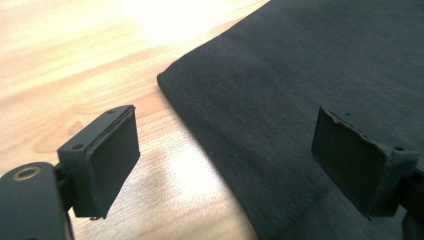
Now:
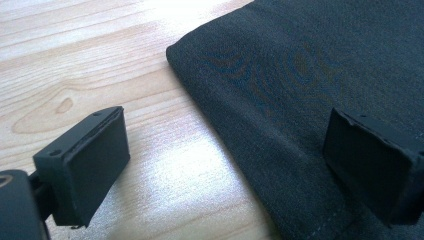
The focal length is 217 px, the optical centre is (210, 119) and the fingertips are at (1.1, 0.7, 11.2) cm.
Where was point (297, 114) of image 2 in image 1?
[267, 122]
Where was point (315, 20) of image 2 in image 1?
[280, 43]
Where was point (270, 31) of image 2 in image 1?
[242, 54]
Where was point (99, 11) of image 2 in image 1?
[99, 43]
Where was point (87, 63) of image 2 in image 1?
[92, 90]
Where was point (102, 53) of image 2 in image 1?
[103, 81]
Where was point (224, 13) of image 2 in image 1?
[204, 41]
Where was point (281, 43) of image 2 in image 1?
[252, 63]
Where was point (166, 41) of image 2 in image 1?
[156, 67]
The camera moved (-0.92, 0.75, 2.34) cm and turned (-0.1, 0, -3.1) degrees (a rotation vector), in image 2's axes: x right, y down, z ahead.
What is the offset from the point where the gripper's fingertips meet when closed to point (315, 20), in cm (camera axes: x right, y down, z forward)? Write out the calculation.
In image 1: (280, 43)
Lens distortion: small
With the camera's turn undone = (280, 43) rotated by (0.1, 0, 3.1) degrees = (284, 46)
Disparity in x = 284 - 315 = -31 px
Pixels from centre = 284 - 210 = 74 px
Depth = (focal length * move right - pixels from centre * move ahead) / disparity = (217 * (-0.92) - 74 * 2.34) / (-31) = (-199.64 - 173.16) / (-31) = -372.8 / (-31) = 12.0 cm
Right of the camera = (x - centre x) * depth / focal length = (315 - 210) * 12.0 / 217 = 5.8 cm
Down from the camera = (y - centre y) * depth / focal length = (20 - 119) * 12.0 / 217 = -5.5 cm
From the fingertips = (right, down, depth) - fingertips = (5.8, -5.5, 12.0) - (1.1, 0.7, 11.2) = (4.7, -6.2, 0.8) cm
Between the fingers? no
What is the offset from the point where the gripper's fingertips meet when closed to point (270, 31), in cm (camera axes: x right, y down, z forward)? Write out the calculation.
In image 1: (242, 54)
Lens distortion: small
With the camera's turn undone = (242, 54) rotated by (0.1, 0, 3.1) degrees = (245, 55)
Disparity in x = 245 - 270 = -25 px
Pixels from centre = 245 - 210 = 35 px
Depth = (focal length * move right - pixels from centre * move ahead) / disparity = (217 * (-0.92) - 35 * 2.34) / (-25) = (-199.64 - 81.9) / (-25) = -281.54 / (-25) = 11.3 cm
Right of the camera = (x - centre x) * depth / focal length = (270 - 210) * 11.3 / 217 = 3.1 cm
Down from the camera = (y - centre y) * depth / focal length = (31 - 119) * 11.3 / 217 = -4.6 cm
From the fingertips = (right, down, depth) - fingertips = (3.1, -4.6, 11.3) - (1.1, 0.7, 11.2) = (2.0, -5.3, 0.1) cm
Between the fingers? no
